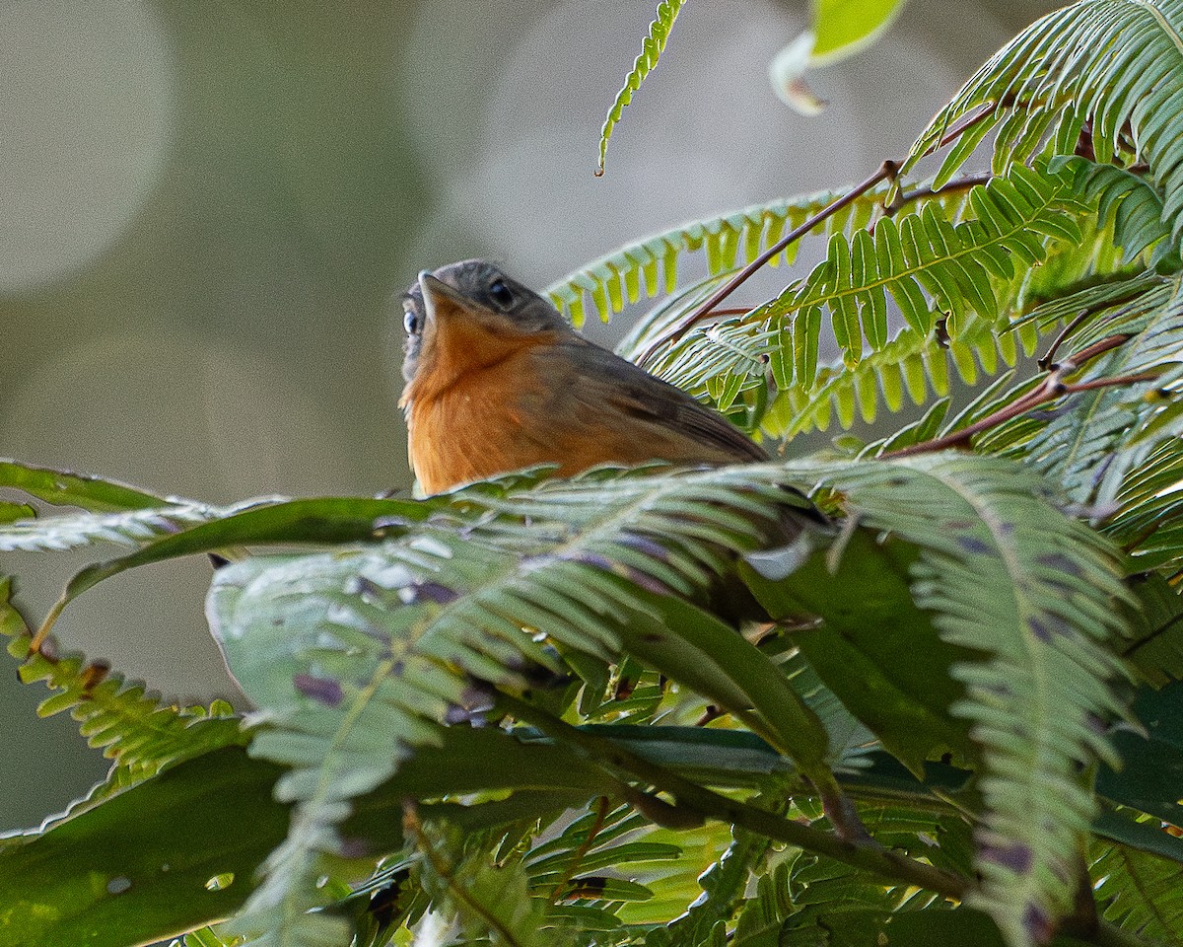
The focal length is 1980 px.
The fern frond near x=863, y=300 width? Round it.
2 inches.
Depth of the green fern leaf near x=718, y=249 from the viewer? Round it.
23 inches.
